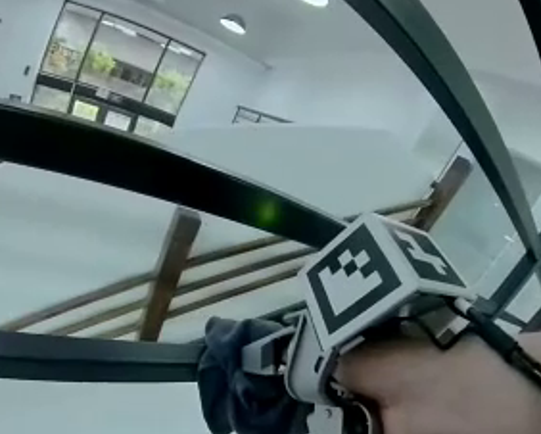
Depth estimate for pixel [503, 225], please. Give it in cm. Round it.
About 347 cm
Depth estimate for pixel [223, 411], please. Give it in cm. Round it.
About 23 cm
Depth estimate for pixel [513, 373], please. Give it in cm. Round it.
About 10 cm
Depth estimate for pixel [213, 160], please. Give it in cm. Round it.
About 171 cm
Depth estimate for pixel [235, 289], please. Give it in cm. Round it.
About 207 cm
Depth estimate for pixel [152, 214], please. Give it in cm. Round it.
About 168 cm
